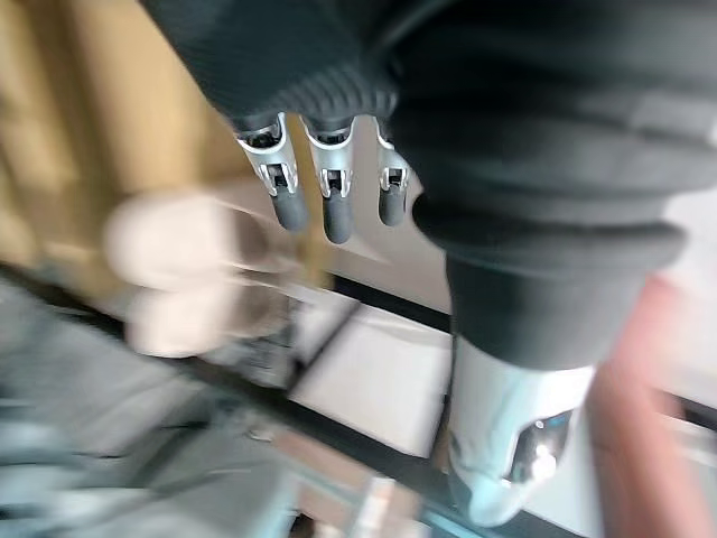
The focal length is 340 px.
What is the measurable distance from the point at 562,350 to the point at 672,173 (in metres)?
0.029

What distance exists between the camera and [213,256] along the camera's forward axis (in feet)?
1.246

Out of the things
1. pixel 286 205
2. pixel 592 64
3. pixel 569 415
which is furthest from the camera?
pixel 286 205

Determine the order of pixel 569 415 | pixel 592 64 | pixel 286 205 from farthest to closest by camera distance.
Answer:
pixel 286 205 → pixel 569 415 → pixel 592 64

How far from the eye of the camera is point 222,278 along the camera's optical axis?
406mm

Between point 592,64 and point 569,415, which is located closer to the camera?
point 592,64

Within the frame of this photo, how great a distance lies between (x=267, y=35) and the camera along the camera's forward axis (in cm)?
5.9

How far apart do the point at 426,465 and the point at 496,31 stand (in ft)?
1.165

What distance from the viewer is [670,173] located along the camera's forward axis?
0.148 feet

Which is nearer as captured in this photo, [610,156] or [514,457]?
[610,156]

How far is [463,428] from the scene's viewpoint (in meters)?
0.071

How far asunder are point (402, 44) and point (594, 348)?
5.6 centimetres

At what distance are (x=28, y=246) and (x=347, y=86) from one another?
2.206 feet

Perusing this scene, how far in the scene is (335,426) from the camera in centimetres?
34.7

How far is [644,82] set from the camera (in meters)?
0.040

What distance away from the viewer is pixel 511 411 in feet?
0.208

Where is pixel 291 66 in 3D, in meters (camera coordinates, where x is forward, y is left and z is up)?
(0.065, 0.015, 0.041)

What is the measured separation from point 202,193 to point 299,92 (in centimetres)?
32.7

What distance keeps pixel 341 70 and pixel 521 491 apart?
3.47 inches

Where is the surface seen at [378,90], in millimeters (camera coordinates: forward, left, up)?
(63, -2, 35)

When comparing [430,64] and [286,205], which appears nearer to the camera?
[430,64]

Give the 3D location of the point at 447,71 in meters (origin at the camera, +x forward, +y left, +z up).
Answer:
(0.049, -0.011, 0.030)

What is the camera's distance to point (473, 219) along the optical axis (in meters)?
0.052
